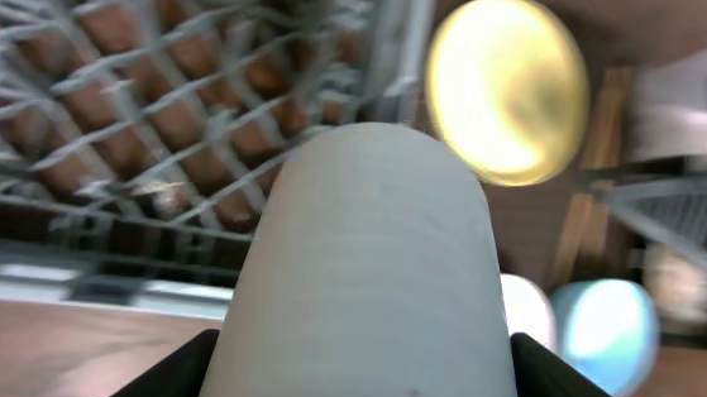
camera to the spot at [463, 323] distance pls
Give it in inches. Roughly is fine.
Roughly 3 inches

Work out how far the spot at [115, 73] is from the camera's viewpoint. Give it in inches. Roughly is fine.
Roughly 11 inches

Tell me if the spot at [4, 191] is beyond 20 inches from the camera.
No

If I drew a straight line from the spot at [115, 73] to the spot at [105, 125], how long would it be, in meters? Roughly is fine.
Roughly 0.04 meters

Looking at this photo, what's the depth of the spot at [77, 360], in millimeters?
Roughly 286 millimeters

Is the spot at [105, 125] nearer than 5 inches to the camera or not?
No

